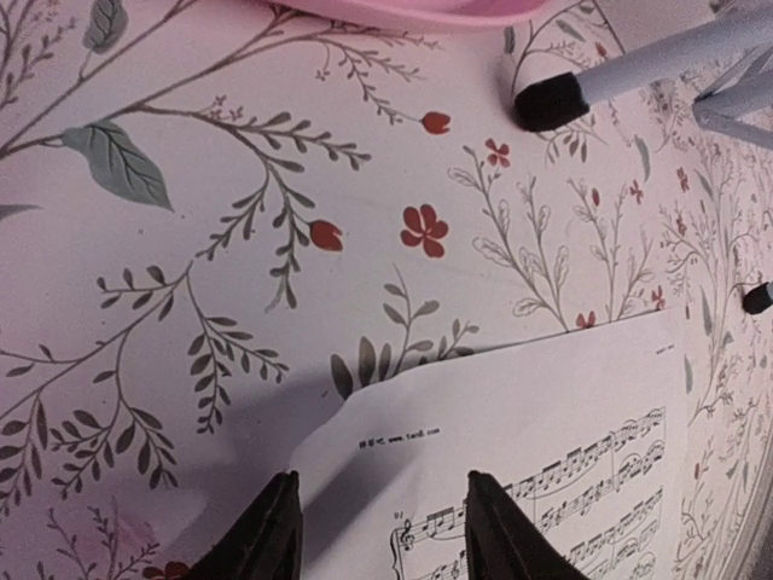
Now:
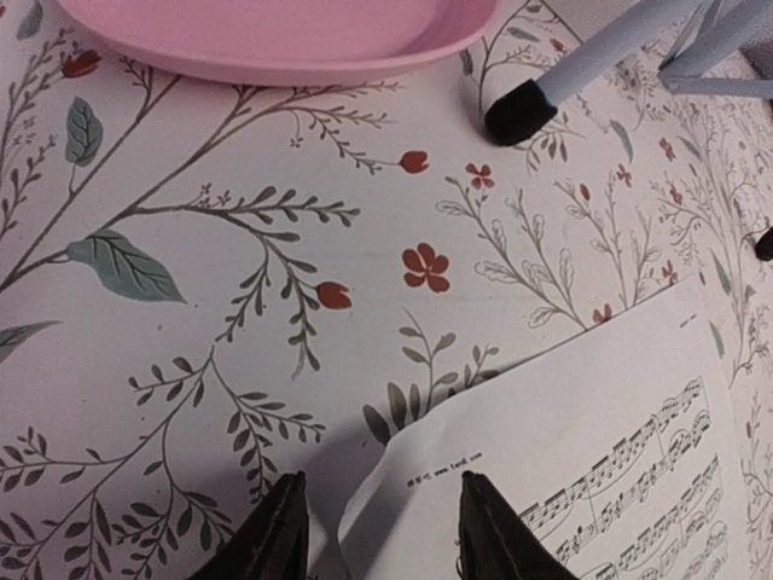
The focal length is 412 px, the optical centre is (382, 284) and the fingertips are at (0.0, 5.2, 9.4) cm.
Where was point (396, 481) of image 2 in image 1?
[348, 439]
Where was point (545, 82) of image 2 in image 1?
[581, 81]
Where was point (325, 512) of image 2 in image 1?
[270, 456]
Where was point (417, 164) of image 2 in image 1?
[438, 126]
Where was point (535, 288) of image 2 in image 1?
[527, 277]
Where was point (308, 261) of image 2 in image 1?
[308, 195]
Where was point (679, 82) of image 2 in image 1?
[711, 118]
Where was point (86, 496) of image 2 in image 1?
[30, 394]
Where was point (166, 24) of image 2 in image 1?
out of view
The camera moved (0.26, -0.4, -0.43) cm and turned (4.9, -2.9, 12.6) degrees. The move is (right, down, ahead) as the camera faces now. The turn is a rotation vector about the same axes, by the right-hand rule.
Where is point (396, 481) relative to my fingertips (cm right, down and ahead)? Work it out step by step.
In image 1: (348, 439)
Lens distortion: too large to triangulate
Estimated depth ≈ 10.8 cm
Right of the camera ≈ 0.4 cm
Down from the camera ≈ 5.6 cm
Offset = (right, down, depth) - fingertips = (0.4, 5.6, 10.8) - (0.0, 5.2, 9.4) = (0.4, 0.4, 1.4) cm
Between the fingers? maybe
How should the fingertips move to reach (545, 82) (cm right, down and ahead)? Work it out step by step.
In image 1: (581, 81)
Lens distortion: too large to triangulate
Estimated depth ≈ 13.0 cm
Right of the camera ≈ 5.9 cm
Down from the camera ≈ -7.3 cm
Offset = (right, down, depth) - fingertips = (5.9, -7.3, 13.0) - (0.0, 5.2, 9.4) = (5.9, -12.5, 3.6) cm
Between the fingers? no
